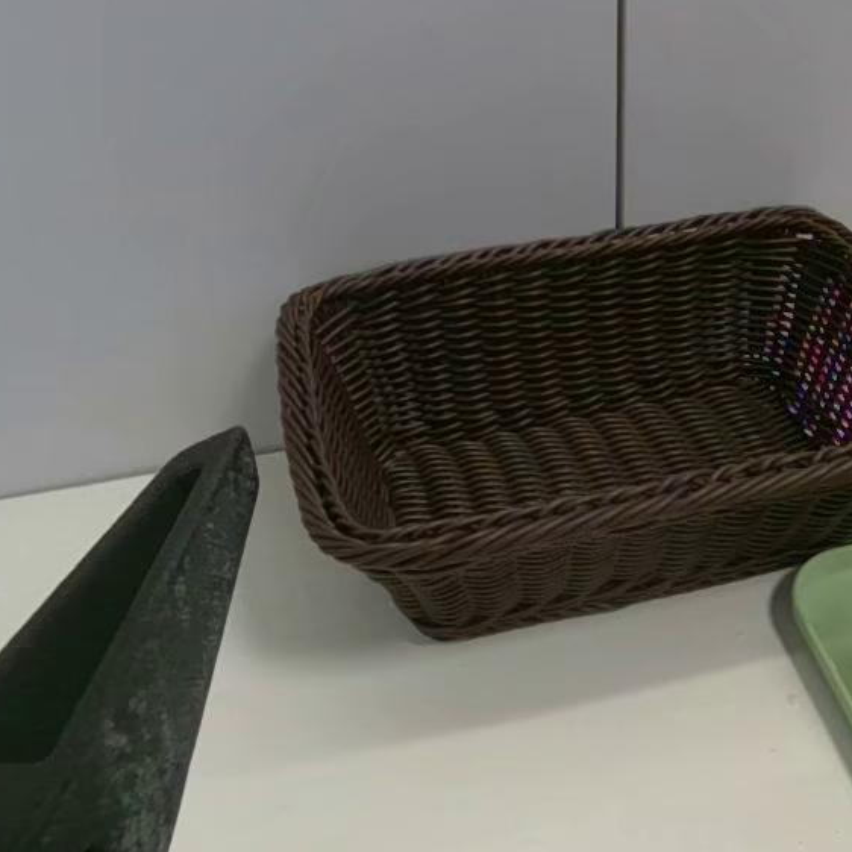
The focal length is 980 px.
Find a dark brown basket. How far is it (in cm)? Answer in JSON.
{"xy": [634, 413], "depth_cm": 55.3}
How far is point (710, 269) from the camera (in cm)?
52.7
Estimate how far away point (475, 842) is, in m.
0.377
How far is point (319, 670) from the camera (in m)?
0.443
